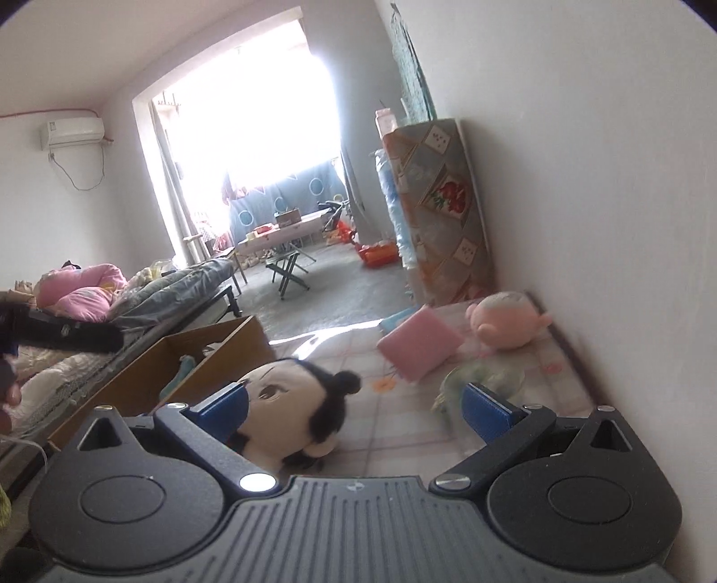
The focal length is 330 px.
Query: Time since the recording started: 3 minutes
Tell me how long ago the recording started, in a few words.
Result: 3 minutes
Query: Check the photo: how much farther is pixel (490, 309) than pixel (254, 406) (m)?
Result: Pixel (490, 309) sits 0.096 metres further back.
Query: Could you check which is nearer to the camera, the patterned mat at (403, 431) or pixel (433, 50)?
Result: Pretty sure it's the patterned mat at (403, 431).
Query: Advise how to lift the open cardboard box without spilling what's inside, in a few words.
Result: Keep it level, supported underneath
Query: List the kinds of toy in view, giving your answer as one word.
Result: Plushies
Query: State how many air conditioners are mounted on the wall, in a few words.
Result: One air conditioner
